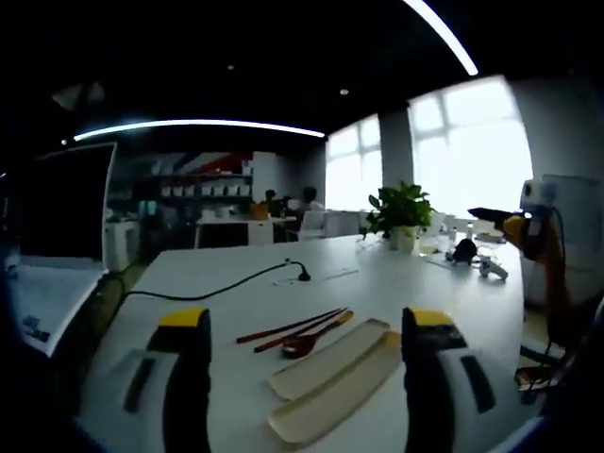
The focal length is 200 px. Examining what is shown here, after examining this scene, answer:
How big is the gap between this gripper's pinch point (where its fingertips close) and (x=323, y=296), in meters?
0.38

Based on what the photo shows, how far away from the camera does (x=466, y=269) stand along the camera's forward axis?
57.3 centimetres

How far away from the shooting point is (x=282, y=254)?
918mm

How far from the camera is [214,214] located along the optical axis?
3050mm

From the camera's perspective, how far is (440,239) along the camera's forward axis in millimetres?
1259

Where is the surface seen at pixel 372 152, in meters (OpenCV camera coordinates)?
(1.177, -1.288, 3.297)

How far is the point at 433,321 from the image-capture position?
0.08 m

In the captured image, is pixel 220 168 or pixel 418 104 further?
pixel 220 168

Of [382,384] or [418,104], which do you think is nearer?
[382,384]

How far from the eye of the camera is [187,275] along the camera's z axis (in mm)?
561

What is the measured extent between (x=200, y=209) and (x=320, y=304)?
193.00 inches

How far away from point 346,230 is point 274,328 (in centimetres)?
268.0

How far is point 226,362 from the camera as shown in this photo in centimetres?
22.0

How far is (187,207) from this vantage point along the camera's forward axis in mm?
4307

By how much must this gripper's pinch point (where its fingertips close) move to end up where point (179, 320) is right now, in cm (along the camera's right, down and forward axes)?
(-6.2, -0.1, -4.9)

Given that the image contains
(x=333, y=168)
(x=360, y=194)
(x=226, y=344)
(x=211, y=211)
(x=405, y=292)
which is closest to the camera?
(x=226, y=344)

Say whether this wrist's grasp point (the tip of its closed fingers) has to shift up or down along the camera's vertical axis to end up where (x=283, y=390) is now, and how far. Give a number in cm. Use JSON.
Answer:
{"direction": "down", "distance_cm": 16.0}

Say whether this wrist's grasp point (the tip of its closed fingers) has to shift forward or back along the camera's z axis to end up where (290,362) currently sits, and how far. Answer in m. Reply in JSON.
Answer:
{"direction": "forward", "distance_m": 0.114}

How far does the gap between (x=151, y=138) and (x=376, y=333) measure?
5.99m

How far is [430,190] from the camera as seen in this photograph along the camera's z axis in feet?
7.68

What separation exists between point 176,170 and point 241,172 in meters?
1.79

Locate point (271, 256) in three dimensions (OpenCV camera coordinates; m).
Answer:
(-0.164, 0.149, 0.872)

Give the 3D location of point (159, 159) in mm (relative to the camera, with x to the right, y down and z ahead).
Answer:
(-3916, -1689, 3899)

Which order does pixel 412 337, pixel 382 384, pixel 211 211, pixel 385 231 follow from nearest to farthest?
pixel 412 337
pixel 382 384
pixel 385 231
pixel 211 211

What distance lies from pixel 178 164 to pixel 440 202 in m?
5.66

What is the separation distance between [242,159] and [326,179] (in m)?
2.36

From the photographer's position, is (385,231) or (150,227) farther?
(150,227)
